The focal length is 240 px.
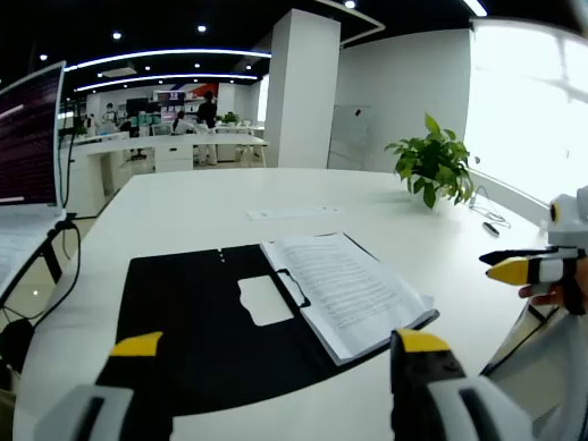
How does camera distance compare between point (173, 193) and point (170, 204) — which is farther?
point (173, 193)

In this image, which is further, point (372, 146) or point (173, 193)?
point (372, 146)

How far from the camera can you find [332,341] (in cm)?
27.7

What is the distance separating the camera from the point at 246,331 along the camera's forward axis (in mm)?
289

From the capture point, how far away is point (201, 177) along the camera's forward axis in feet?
3.11

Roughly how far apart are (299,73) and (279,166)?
4.059ft

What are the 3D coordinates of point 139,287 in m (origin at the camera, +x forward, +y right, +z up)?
(0.325, -0.256, -0.111)

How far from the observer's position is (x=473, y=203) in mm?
1138

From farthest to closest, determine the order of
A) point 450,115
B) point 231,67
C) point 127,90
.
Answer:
point 231,67 > point 127,90 > point 450,115

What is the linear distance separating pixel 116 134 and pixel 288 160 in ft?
12.64

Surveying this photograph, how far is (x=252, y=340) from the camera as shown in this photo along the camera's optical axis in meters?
0.28

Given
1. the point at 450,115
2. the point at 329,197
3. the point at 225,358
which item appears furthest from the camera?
the point at 450,115

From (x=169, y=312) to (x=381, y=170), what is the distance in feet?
10.57

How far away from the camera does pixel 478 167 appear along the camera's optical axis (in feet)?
6.12

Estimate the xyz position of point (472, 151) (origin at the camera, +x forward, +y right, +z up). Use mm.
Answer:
(1904, 1877, 729)

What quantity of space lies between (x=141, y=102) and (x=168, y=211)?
5470 millimetres

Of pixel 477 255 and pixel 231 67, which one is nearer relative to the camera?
pixel 477 255

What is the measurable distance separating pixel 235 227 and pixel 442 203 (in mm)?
1000

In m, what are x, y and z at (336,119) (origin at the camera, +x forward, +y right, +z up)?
(3.630, 0.711, 1.651)

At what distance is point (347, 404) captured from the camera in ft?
0.66

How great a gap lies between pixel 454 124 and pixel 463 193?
1.84 m

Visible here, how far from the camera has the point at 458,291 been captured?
1.310ft

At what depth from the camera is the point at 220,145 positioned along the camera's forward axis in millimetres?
4647
